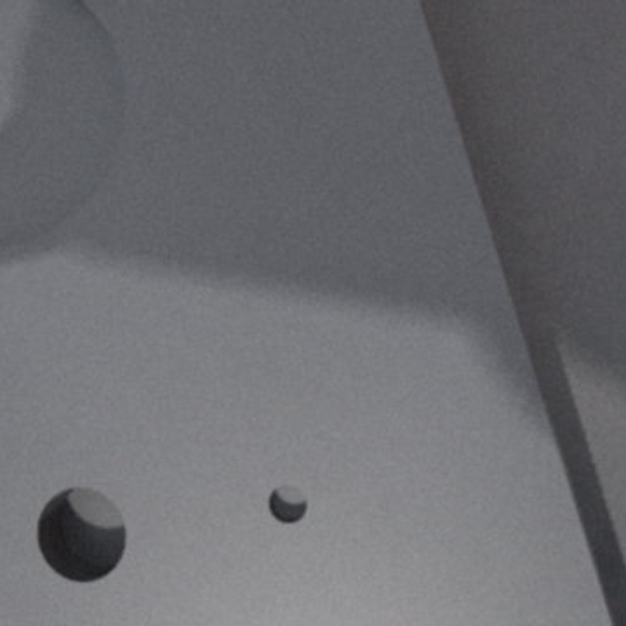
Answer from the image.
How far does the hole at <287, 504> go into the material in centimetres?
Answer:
Approximately 0.3 cm
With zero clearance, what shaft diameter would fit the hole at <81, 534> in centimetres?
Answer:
Approximately 1.5 cm
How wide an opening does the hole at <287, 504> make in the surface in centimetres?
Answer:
Approximately 0.6 cm
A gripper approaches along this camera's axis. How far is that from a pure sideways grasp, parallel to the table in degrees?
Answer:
Approximately 82°
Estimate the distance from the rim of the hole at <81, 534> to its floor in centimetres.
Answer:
Approximately 1.0 cm
